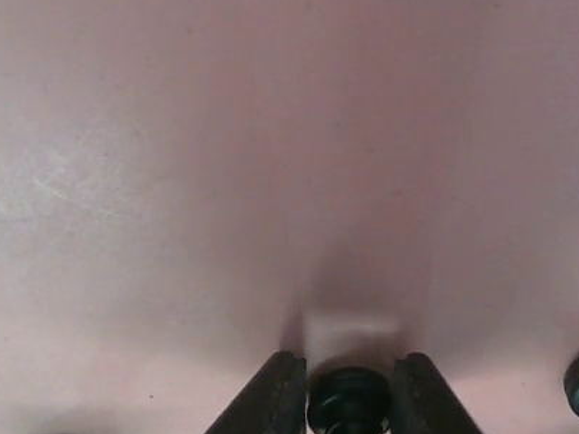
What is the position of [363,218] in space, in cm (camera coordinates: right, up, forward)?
(1.1, 0.0, 8.2)

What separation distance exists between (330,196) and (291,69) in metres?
0.019

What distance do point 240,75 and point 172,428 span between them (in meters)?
0.069

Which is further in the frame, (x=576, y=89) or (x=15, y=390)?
(x=15, y=390)

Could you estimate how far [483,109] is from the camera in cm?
7.2

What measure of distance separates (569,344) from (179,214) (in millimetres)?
69

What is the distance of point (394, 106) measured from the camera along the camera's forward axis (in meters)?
0.072

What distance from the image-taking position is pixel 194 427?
108 millimetres

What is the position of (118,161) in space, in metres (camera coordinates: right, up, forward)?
(-0.023, 0.008, 0.079)

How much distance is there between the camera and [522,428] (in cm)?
10.5

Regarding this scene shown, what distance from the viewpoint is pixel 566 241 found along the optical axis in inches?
3.25

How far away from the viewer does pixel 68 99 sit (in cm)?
7.4

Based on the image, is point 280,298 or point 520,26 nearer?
point 520,26

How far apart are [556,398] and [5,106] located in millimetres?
102

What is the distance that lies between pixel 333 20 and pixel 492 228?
0.127 feet

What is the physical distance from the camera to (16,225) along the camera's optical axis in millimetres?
85

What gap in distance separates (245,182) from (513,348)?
0.055 metres

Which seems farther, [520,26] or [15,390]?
[15,390]

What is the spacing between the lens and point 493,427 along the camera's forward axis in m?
0.105

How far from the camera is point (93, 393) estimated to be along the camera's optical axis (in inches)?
4.06

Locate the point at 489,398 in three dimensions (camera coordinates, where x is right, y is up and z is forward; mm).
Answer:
(37, -33, 101)
